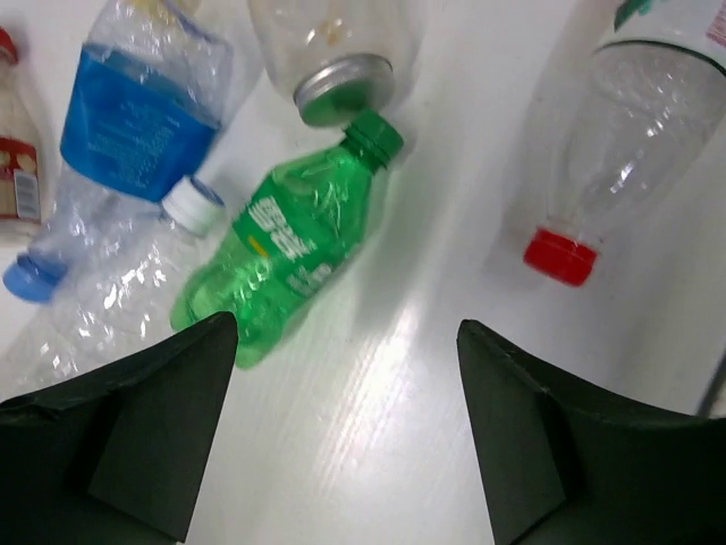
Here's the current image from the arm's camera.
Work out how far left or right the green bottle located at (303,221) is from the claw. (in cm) left 2.4
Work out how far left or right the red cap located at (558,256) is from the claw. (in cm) right 9.6
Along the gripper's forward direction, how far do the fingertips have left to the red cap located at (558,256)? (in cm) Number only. 5.7
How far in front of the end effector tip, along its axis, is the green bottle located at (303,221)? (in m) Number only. 0.079
